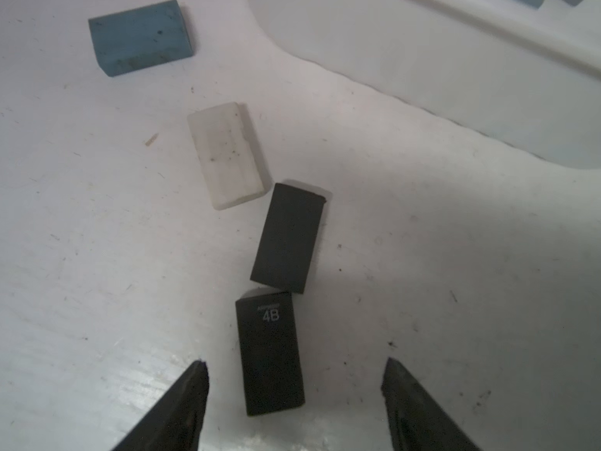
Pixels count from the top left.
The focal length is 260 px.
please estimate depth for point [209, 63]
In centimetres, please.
Looks like 14.0 centimetres.

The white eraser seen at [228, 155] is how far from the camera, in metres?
Roughly 0.122 metres.

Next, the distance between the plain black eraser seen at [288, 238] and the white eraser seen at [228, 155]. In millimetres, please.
That's roughly 47 millimetres.

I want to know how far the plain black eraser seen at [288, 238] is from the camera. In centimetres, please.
Maybe 12.0 centimetres.

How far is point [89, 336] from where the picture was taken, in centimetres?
About 11.6 centimetres.

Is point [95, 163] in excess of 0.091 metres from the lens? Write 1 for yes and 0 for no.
1

